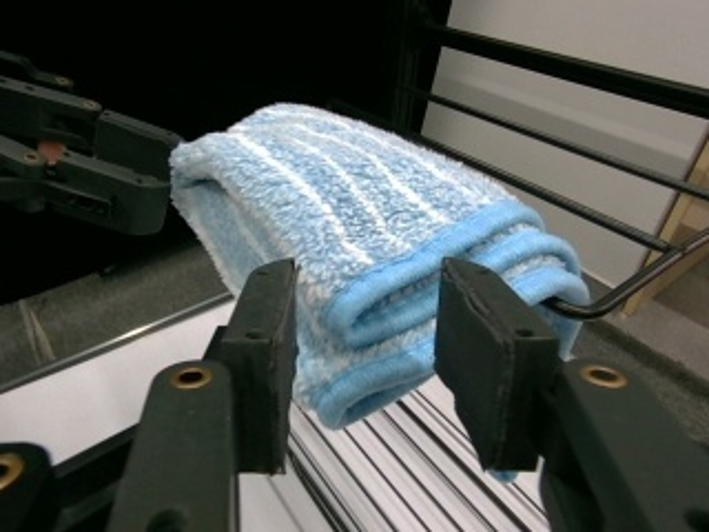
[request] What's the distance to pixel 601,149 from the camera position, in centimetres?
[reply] 130.8 centimetres
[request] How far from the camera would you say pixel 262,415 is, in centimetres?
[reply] 7.6 centimetres
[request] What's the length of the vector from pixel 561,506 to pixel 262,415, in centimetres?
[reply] 4.6 centimetres
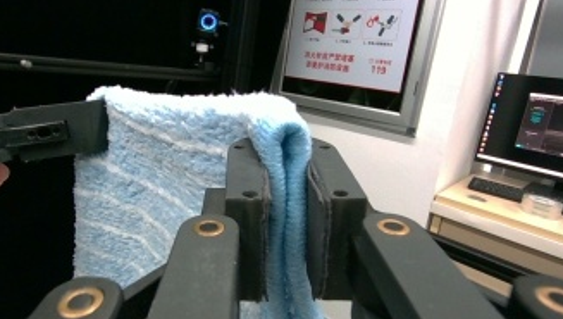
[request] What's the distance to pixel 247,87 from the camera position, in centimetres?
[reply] 141.0 centimetres
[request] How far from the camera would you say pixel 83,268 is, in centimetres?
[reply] 19.1 centimetres
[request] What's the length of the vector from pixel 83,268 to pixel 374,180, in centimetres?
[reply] 127.9 centimetres
